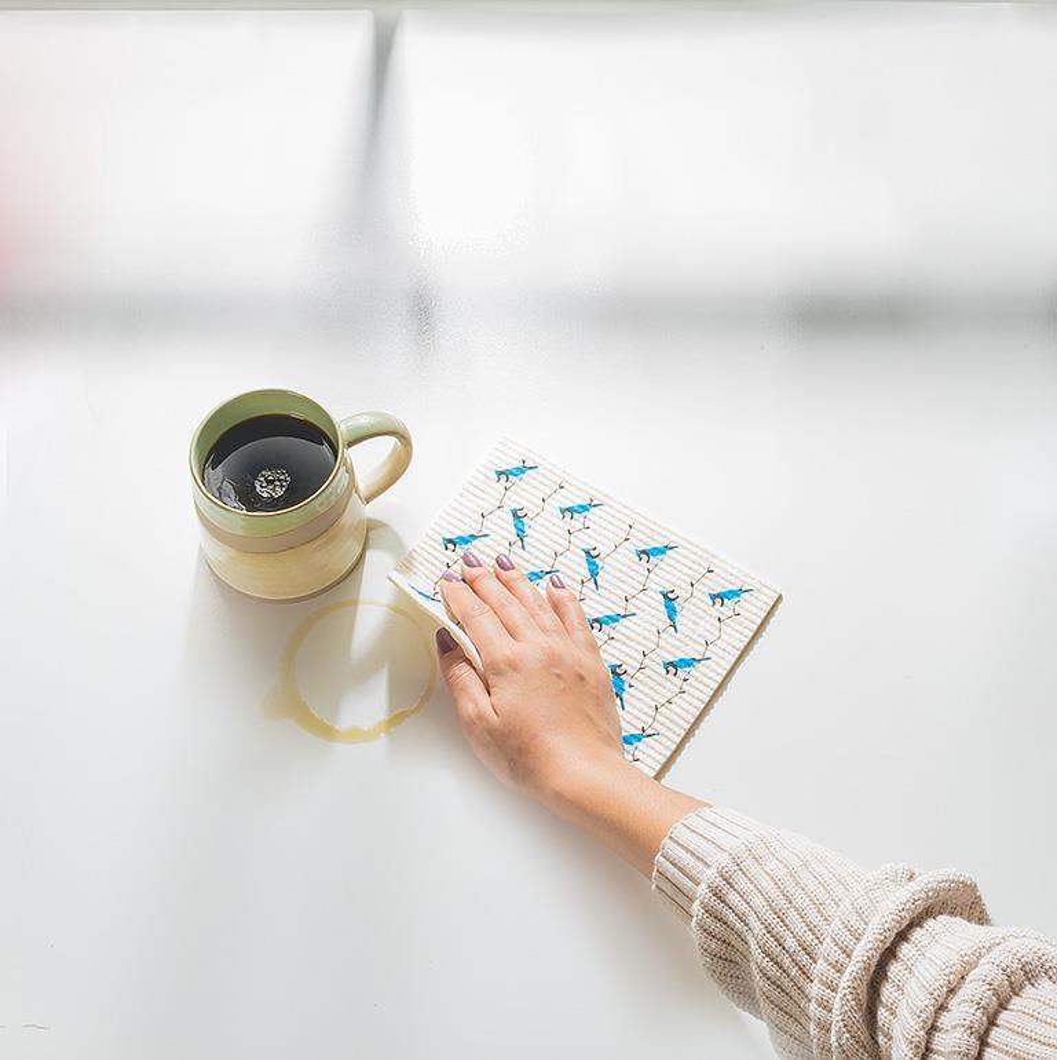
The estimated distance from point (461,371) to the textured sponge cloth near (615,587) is 7.4 in.
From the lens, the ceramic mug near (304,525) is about 37.7 in away.
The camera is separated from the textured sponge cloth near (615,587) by 40.9 in.
